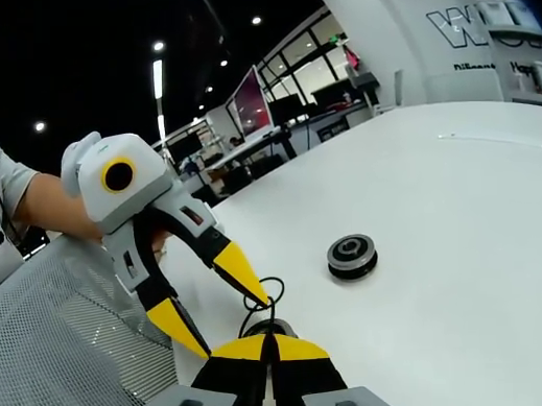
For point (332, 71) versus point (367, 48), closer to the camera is point (367, 48).
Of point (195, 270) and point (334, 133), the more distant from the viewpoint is point (334, 133).
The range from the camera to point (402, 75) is 5 feet.
